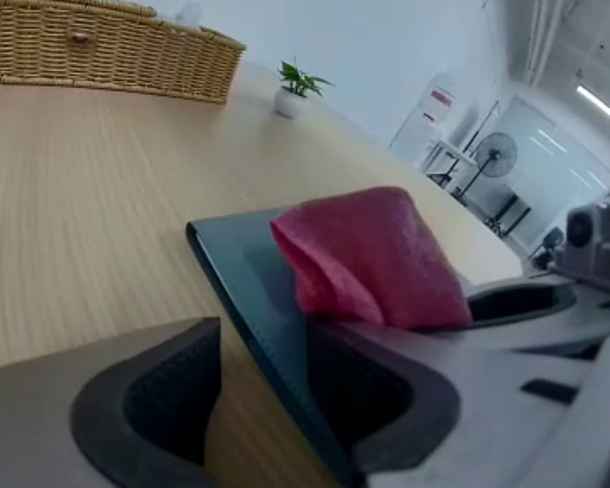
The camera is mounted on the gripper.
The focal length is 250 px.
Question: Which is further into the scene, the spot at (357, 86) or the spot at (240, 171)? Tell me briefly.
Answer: The spot at (357, 86), I'd say.

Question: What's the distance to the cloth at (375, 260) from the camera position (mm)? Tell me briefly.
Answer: 103 millimeters, roughly.

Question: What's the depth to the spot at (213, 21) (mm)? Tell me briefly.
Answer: Approximately 591 millimeters.

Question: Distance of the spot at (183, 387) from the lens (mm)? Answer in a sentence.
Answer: I'd estimate 74 millimeters.

